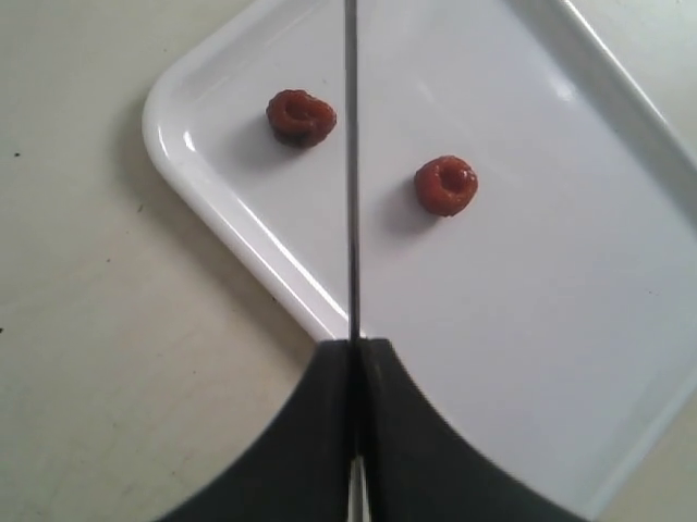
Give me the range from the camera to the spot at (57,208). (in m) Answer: 0.207
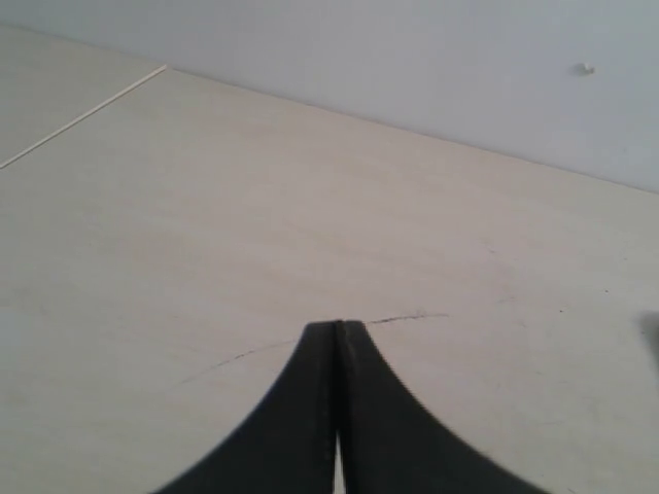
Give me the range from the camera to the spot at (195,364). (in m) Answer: 0.315
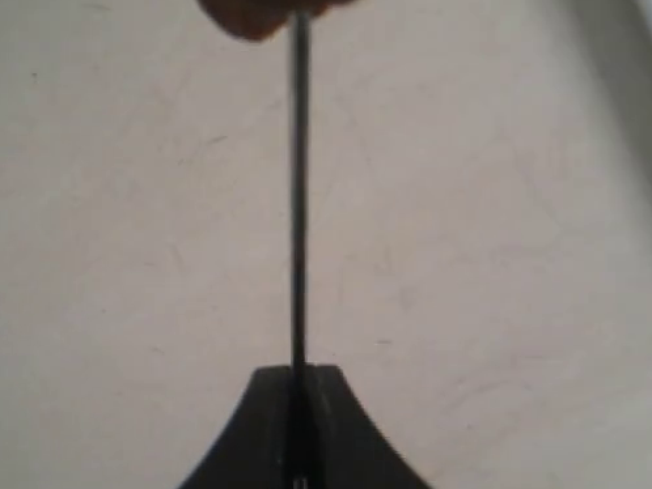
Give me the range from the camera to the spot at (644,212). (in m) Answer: 0.191
